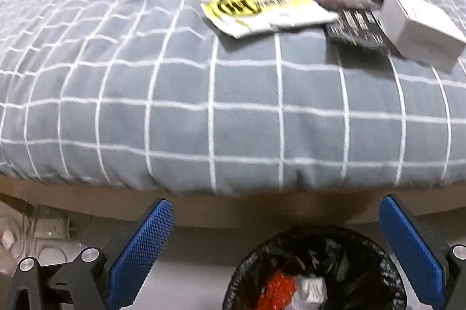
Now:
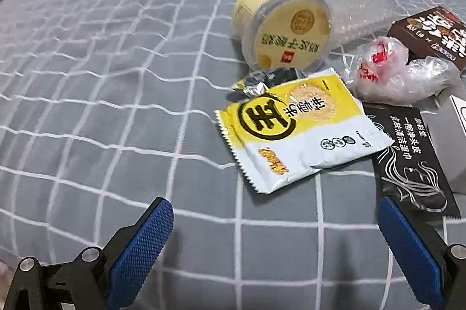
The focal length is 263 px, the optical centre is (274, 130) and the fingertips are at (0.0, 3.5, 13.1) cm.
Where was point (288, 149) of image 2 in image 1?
[254, 20]
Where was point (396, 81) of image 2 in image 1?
out of view
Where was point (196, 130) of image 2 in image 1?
[186, 17]
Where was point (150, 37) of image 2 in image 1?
out of view
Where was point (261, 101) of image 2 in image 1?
out of view
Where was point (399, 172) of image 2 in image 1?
[345, 32]
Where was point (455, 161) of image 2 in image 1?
[395, 26]
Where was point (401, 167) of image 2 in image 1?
[348, 32]
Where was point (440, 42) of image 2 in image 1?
out of view
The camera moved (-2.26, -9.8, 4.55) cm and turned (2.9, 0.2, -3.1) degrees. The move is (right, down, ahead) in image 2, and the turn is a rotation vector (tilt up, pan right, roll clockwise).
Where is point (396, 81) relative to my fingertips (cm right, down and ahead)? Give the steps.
Same point in image 1: out of view, so can't triangulate
Depth by eye: about 20.7 cm
Right of the camera: about 10.5 cm
Down from the camera: about -4.2 cm
Offset = (right, down, depth) - fingertips = (10.5, -4.2, 20.7) - (0.0, 3.5, 13.1) = (10.5, -7.7, 7.6) cm
Would the fingertips close on that exact spot? no
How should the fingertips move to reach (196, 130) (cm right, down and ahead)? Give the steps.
Same point in image 1: (186, 17)
Lens distortion: too large to triangulate
Depth by eye: about 17.9 cm
Right of the camera: about -5.5 cm
Down from the camera: about 0.0 cm
Offset = (right, down, depth) - fingertips = (-5.5, 0.0, 17.9) - (0.0, 3.5, 13.1) = (-5.5, -3.5, 4.8) cm
Would the fingertips close on that exact spot? no
